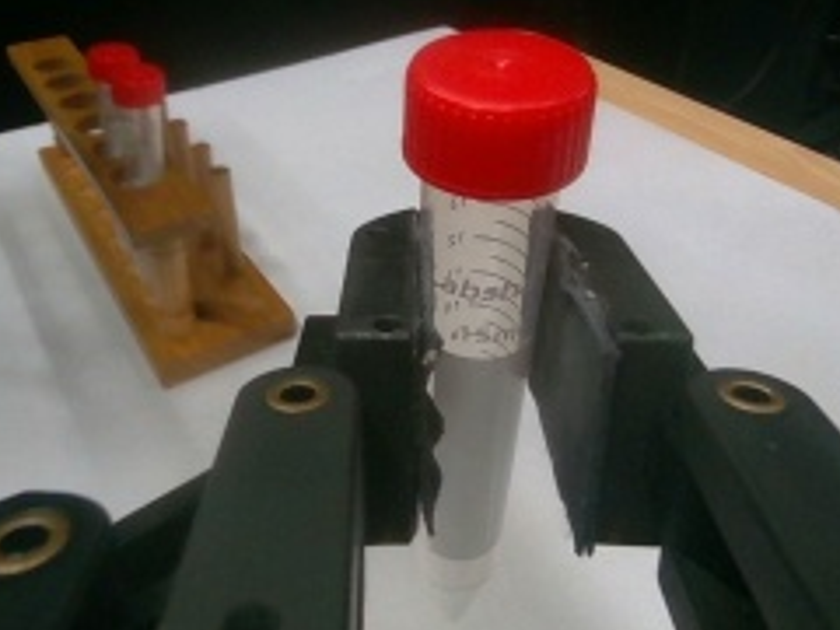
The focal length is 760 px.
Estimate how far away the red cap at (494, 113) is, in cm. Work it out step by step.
Physical size: about 1.6 cm
Opposite edges: (407, 113), (589, 113)
Size in the image = 589 - 407 = 182 px
Depth = focal length * physical size / size in the image = 760 * 1.6 / 182 = 6.7 cm
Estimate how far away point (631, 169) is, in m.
0.502
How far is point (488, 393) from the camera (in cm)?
9.2
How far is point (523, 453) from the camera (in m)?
0.309
